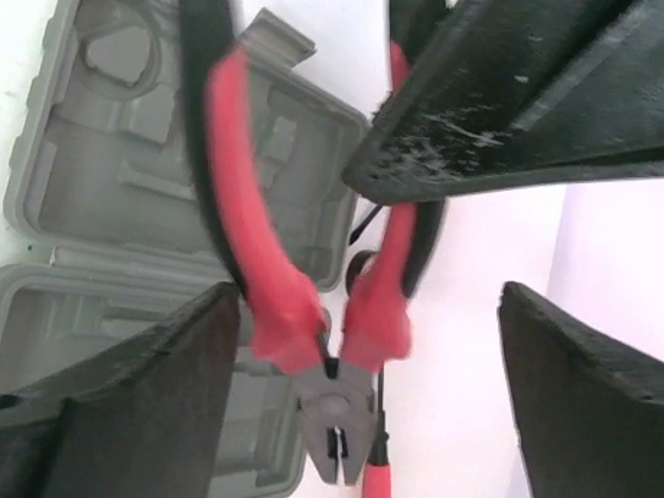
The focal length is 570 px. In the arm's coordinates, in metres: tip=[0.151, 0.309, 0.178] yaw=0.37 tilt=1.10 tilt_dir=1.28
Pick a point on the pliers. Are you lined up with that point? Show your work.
Pliers: at (286, 296)
Where the gripper would land if lowered straight down: (368, 292)
Gap right in the picture ≈ -0.018 m
Gap up in the picture ≈ 0.001 m
Picture right, in the arm's axes = (cos(yaw), sin(yaw)) = (cos(0.37), sin(0.37)) = (0.932, 0.362)
Picture up, in the arm's axes = (-sin(yaw), cos(yaw)) = (-0.362, 0.932)
Move = gap right × picture right + gap up × picture up = -0.018 × (0.932, 0.362) + 0.001 × (-0.362, 0.932) = (-0.017, -0.006) m
Goal = tip + move = (0.151, 0.309) + (-0.017, -0.006) = (0.134, 0.303) m
Distance to move = √((-0.017)² + (-0.006)²) = 0.018 m
Lined up (within 0.02 m)? 0.018 < 0.02, so yes
